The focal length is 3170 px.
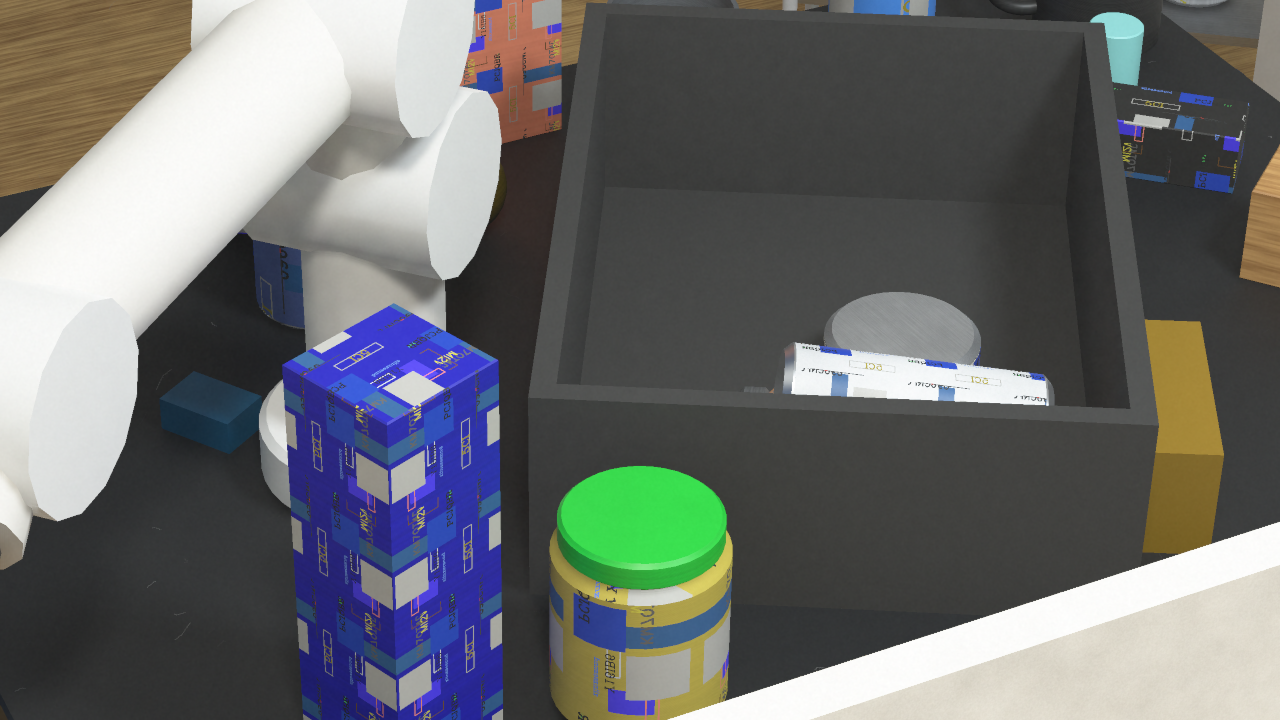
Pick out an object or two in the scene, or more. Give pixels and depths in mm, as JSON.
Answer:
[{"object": "block", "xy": [1182, 441], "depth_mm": 1591}]

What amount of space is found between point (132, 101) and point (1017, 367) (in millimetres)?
1949

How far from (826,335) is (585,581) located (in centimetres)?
31.8

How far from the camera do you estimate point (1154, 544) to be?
63.58 inches

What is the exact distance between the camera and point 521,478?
166.2 cm

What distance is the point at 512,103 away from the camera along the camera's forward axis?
1932 mm

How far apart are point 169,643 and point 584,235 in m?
0.328

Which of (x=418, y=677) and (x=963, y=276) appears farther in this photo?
(x=963, y=276)

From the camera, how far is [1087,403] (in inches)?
67.44

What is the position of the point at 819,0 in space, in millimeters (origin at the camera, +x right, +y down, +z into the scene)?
(174, -348, 3074)

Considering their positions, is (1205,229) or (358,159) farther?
(1205,229)

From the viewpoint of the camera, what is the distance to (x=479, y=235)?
1589 millimetres

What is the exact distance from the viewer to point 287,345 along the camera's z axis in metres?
1.761

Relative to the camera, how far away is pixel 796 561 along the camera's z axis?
61.49 inches

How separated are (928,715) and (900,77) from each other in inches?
33.17

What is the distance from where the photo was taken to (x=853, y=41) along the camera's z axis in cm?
183.5

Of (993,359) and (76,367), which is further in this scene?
(993,359)

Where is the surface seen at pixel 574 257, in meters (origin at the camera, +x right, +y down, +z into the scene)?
(-0.034, -0.053, 1.625)
